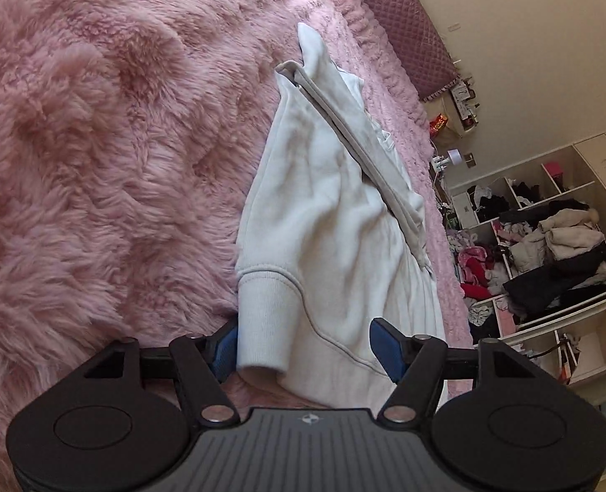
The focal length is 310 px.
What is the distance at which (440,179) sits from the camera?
175.4 centimetres

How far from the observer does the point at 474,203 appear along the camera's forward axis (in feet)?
8.943

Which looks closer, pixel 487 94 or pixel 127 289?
pixel 127 289

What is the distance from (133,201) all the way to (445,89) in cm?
239.9

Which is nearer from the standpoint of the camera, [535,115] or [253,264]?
[253,264]

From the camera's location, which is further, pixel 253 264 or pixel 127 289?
pixel 253 264

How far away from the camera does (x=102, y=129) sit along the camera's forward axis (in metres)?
0.104

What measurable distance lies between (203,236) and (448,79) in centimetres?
235.3

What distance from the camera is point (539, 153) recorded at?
7.725 ft

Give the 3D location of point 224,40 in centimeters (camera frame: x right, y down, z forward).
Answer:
(-6.6, -17.0, 21.0)

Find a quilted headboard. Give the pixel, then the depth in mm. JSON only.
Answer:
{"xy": [407, 35], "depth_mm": 1625}

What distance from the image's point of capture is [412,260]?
49.6 cm

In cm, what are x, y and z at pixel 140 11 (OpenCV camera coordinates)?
(-10.1, -14.5, 13.1)

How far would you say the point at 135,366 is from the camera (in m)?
0.075

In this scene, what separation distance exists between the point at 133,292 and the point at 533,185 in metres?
3.606

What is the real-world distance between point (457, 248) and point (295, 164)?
2.679 metres

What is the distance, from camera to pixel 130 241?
0.358ft

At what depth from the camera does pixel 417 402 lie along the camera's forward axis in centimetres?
6.3
